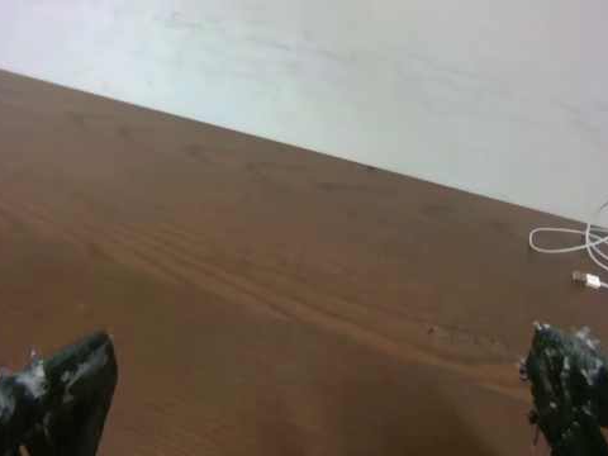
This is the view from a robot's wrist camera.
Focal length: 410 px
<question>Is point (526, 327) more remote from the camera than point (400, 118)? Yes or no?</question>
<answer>no</answer>
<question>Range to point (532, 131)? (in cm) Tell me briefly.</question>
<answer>It's about 53.0 cm away.</answer>
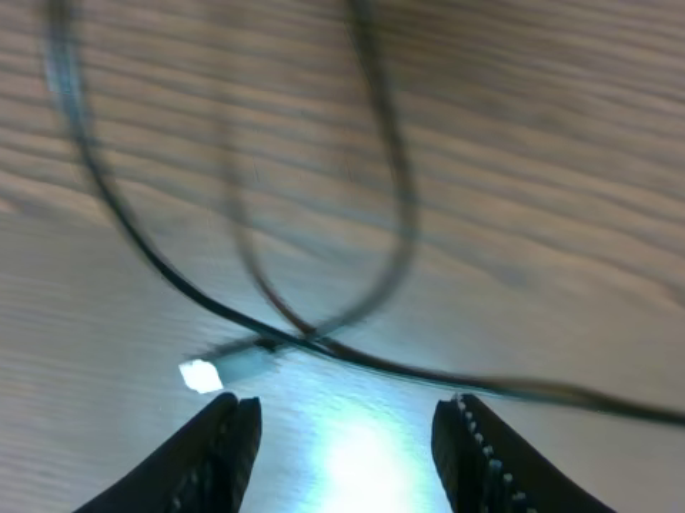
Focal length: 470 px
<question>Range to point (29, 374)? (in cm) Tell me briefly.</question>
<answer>It's about 22.5 cm away.</answer>
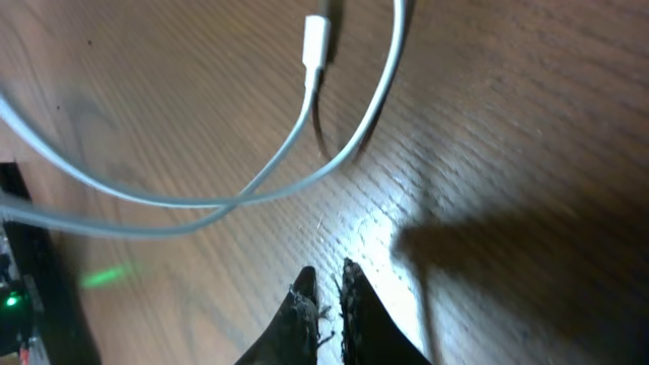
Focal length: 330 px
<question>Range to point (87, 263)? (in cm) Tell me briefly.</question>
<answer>It's about 28.7 cm away.</answer>
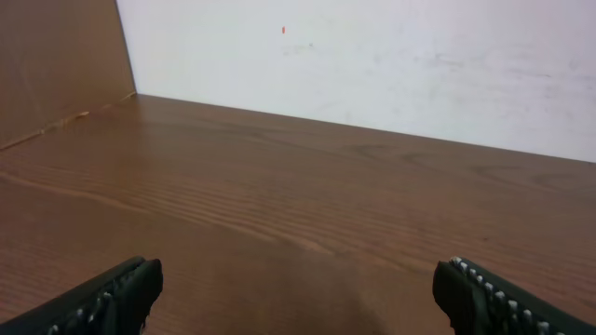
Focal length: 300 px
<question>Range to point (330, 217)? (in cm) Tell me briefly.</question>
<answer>It's about 37.2 cm away.</answer>
